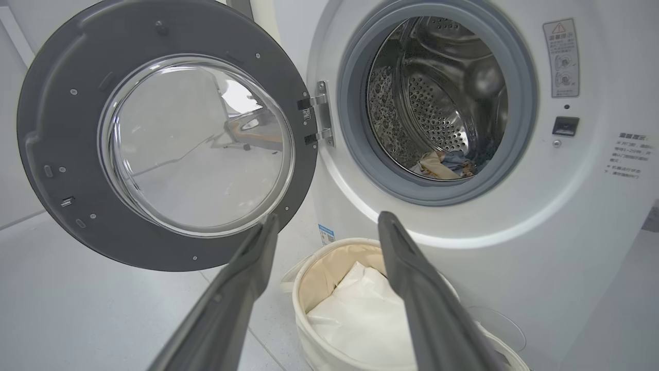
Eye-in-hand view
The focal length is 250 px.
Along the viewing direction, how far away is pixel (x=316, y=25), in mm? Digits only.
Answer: 453
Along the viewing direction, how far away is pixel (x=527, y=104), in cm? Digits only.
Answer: 30.5
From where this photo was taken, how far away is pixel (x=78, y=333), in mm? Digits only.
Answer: 702
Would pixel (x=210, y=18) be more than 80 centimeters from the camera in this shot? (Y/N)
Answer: N
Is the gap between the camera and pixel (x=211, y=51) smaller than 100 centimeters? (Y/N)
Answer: Y
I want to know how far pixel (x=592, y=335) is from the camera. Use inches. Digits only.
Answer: 13.5
